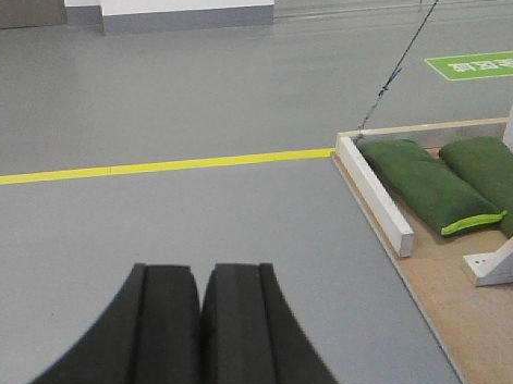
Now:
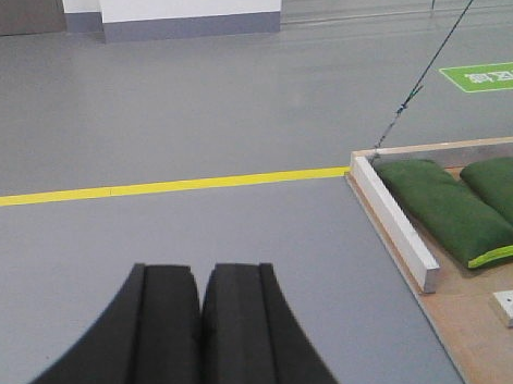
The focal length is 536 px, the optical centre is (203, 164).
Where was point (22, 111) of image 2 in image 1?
[25, 98]
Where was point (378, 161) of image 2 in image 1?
[362, 141]
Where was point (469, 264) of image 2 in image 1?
[442, 231]
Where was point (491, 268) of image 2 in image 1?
[463, 235]
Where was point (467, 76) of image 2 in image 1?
[451, 66]
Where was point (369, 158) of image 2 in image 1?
[354, 138]
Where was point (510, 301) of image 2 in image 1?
[477, 263]
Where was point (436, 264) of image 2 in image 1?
[411, 231]
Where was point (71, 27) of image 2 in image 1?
[71, 20]
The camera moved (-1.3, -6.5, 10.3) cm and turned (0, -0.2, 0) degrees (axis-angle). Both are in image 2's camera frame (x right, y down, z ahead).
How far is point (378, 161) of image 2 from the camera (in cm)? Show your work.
In image 1: (362, 141)
Lens distortion: small
With the camera's turn undone = (362, 141) rotated by (0, 0.2, 0) degrees = (364, 141)
Shift in y = 141 - 161 = -20 px
Pixels from centre = 141 - 164 = -23 px
Depth = (focal length * move down - pixels from centre * move ahead) / shift = (536 * (-6.5) - (-23) * 10.3) / (-20) = (-3484 - (-236.9)) / (-20) = -3247.1 / (-20) = 162.4 cm
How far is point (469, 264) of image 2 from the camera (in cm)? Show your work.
In image 1: (442, 231)
Lens distortion: small
With the camera's turn undone = (442, 231) rotated by (0, 0.2, 0) degrees = (444, 231)
Shift in y = 231 - 264 = -33 px
Pixels from centre = 231 - 164 = 67 px
Depth = (focal length * move down - pixels from centre * move ahead) / shift = (536 * (-6.5) - 67 * 10.3) / (-33) = (-3484 - 690.1) / (-33) = -4174.1 / (-33) = 126.5 cm
